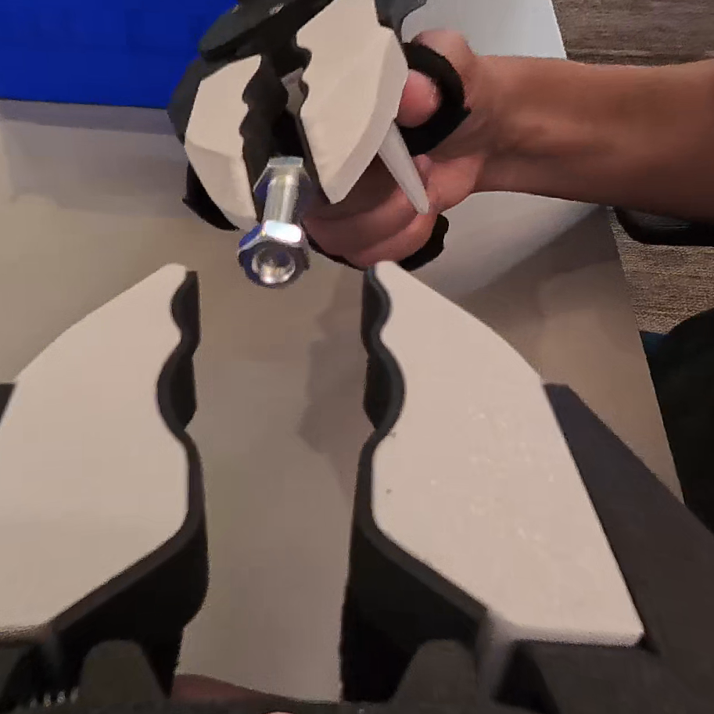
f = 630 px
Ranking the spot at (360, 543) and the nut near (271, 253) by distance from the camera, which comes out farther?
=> The nut near (271, 253) sits farther back.
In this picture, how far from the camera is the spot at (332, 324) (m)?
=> The spot at (332, 324) sits about 0.337 m away.
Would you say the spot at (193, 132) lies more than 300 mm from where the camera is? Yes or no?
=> no
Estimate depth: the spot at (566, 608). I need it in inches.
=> It's about 2.7 in away.
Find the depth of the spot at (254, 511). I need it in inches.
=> About 10.8 in.
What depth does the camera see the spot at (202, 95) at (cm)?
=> I'd estimate 19.8 cm.
